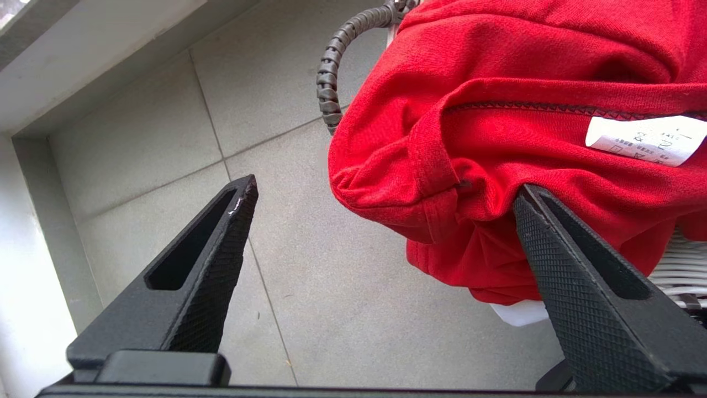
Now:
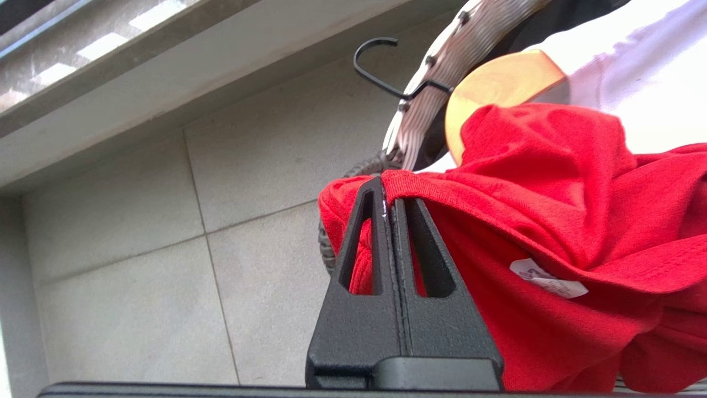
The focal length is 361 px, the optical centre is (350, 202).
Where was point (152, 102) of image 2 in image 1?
[151, 15]
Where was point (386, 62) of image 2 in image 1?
out of view
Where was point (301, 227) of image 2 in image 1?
[318, 143]
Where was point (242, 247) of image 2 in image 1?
[260, 169]
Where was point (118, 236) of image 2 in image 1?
[141, 169]
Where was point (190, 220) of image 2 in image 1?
[207, 147]
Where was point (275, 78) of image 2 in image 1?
out of view
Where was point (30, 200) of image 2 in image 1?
[56, 141]
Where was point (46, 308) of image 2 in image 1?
[88, 242]
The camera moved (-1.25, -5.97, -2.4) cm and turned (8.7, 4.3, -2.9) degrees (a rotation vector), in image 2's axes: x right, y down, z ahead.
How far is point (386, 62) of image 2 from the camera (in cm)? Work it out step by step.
Same point in image 1: out of view, so can't triangulate
Estimated depth ≈ 64.5 cm
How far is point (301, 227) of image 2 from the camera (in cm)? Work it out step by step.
Same point in image 1: (318, 143)
Lens distortion: small
Corrected for the turn = (318, 143) rotated by (-8.7, -4.3, 2.9) degrees = (293, 196)
Parallax in y = 196 − 227 = -31 px
Pixels from centre = 196 − 202 = -6 px
Depth = (focal length × move down − pixels from centre × move ahead) / parallax = (361 × (-5.97) − (-6) × (-2.4)) / (-31) = (-2155.17 − 14.4) / (-31) = -2169.57 / (-31) = 70.0 cm
